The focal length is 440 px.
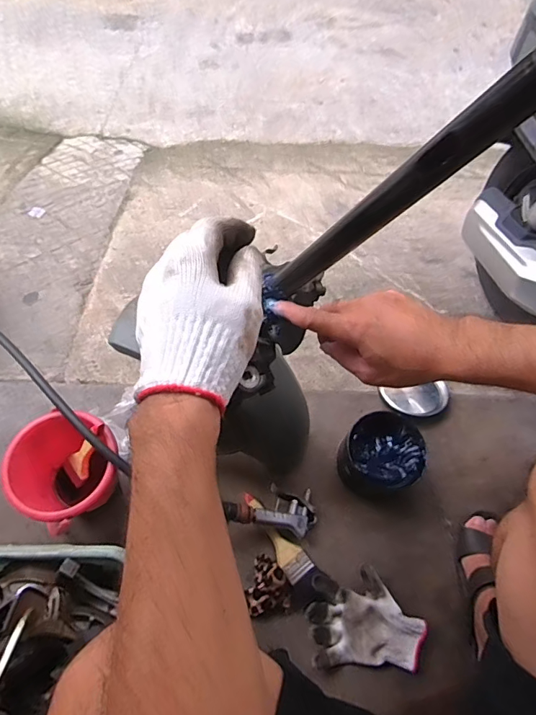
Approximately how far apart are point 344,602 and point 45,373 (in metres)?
0.637

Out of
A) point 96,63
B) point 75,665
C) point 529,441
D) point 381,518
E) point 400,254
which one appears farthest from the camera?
point 96,63

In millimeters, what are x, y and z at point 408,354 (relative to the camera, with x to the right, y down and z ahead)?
(116, -3, 367)

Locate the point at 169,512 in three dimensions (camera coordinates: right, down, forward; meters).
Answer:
(-0.050, 0.079, 0.227)

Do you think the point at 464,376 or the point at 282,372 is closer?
the point at 464,376

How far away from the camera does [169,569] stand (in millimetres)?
219

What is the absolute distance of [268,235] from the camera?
1075mm

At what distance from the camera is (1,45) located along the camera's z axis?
1.627m

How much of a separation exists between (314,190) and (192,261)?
1.066 meters

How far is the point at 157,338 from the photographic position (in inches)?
10.54

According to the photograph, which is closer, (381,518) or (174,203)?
(381,518)

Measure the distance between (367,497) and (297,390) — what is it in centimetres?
23.3

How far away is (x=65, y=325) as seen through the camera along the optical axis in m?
0.869

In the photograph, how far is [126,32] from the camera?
174.3 centimetres

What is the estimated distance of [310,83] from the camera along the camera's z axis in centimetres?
166.9

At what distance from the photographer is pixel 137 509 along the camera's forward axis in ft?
0.784

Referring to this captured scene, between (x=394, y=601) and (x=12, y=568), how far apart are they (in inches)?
20.71

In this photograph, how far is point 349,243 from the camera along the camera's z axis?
341 millimetres

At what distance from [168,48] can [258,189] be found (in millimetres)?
943

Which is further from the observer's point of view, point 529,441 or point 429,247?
point 429,247

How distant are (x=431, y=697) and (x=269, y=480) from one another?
14.87 inches

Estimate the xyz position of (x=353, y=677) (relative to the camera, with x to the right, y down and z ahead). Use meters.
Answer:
(0.123, 0.461, 0.639)

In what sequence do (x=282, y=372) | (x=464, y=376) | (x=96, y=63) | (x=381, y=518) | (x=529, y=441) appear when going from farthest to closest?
(x=96, y=63)
(x=529, y=441)
(x=381, y=518)
(x=282, y=372)
(x=464, y=376)
